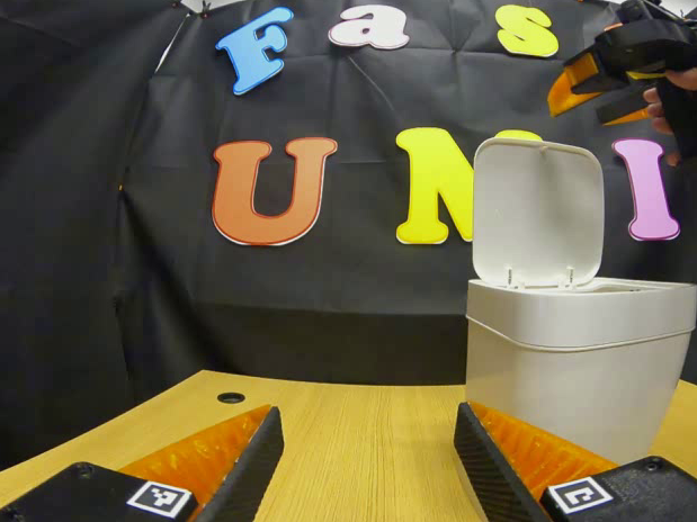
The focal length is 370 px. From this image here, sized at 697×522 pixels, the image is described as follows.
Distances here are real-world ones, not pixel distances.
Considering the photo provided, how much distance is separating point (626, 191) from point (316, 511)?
916 millimetres

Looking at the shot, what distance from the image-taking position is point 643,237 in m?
0.64

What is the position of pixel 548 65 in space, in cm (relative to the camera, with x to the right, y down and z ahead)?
(51.7, -59.2, 71.0)

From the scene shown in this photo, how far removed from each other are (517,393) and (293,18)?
1.13m

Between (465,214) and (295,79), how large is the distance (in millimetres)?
571

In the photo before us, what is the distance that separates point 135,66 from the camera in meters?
0.70

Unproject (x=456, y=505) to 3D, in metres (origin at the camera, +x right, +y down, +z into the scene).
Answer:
(0.114, 0.312, 0.301)

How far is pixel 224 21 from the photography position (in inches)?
32.83

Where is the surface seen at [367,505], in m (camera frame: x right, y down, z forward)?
(0.015, 0.309, 0.313)

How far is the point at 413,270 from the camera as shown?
724 millimetres

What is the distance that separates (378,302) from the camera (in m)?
0.73

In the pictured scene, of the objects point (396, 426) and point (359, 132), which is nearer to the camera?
point (396, 426)

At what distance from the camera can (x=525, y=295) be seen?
234 millimetres

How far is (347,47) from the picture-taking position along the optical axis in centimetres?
78.5

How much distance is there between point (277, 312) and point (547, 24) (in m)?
1.17

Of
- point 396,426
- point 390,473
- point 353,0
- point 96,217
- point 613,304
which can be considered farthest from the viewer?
point 353,0

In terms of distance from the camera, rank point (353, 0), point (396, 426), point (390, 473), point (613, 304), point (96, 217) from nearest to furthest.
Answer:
point (613, 304) → point (390, 473) → point (396, 426) → point (96, 217) → point (353, 0)

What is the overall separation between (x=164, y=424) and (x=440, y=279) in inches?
23.51

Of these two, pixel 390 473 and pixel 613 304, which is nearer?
pixel 613 304

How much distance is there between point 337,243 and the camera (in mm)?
752

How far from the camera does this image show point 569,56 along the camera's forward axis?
2.309 ft

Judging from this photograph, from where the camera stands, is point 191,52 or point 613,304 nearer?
point 613,304

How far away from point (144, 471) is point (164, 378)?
849 millimetres
